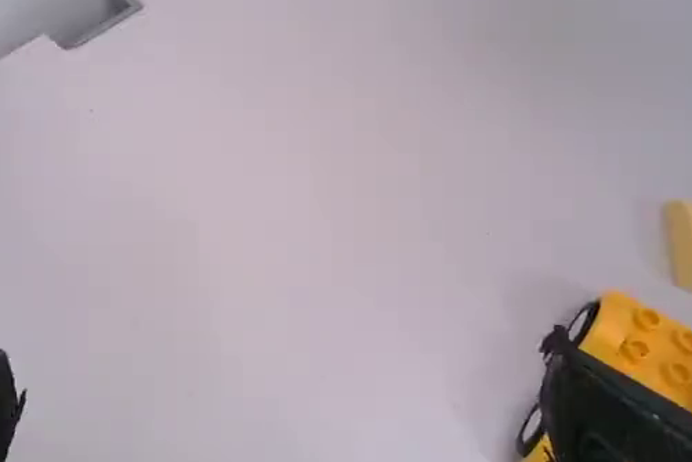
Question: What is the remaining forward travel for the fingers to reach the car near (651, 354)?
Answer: about 9.5 cm

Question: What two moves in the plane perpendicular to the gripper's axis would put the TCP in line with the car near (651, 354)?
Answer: 15.3 cm to the right; 8.7 cm down

